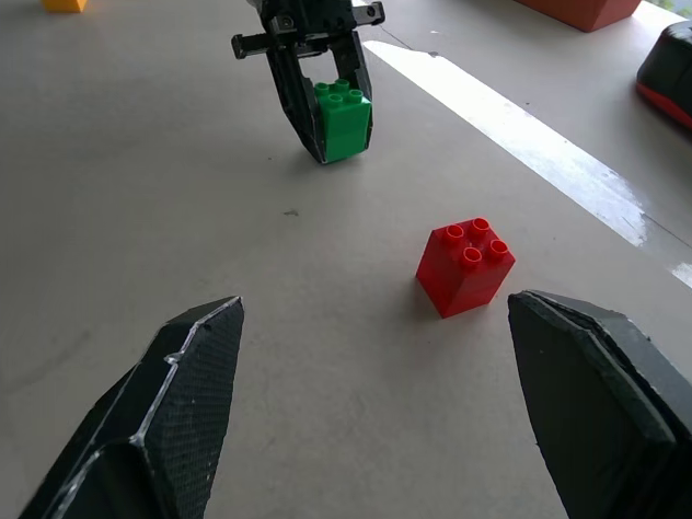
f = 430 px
distance camera to the spot at (x=285, y=93) - 10.0in
depth at the spot at (x=270, y=396) - 7.0in
distance camera to the spot at (x=415, y=332) - 8.0in
distance from camera to the spot at (x=561, y=346) - 3.0in
nearer of the spot at (x=185, y=283) and the spot at (x=164, y=405) - the spot at (x=164, y=405)
the spot at (x=590, y=358) z-depth - 2.7in
